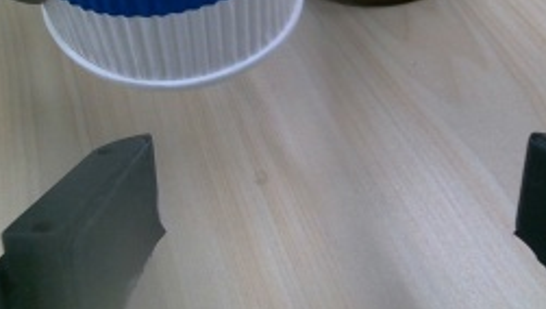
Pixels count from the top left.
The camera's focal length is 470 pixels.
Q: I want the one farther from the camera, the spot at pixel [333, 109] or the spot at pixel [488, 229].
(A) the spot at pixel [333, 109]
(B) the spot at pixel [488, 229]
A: A
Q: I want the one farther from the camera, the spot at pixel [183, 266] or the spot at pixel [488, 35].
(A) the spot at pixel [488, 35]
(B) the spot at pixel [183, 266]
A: A
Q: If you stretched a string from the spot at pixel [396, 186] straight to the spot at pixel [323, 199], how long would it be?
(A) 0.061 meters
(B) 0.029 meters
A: B
